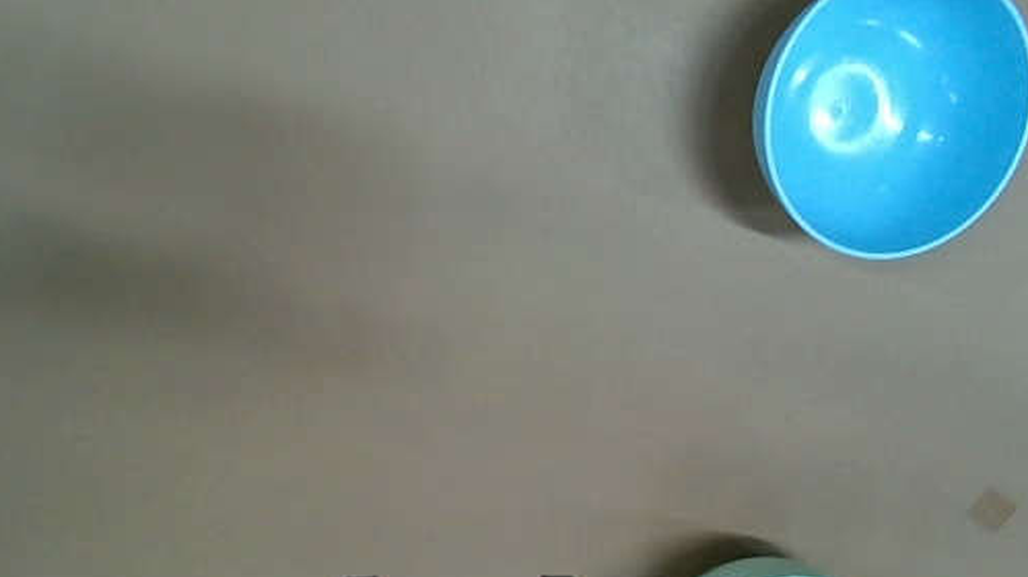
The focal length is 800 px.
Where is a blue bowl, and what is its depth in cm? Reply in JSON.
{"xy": [897, 95], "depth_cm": 39.4}
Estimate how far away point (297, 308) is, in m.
0.404
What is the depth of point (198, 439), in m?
0.417
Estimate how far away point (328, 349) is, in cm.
41.3
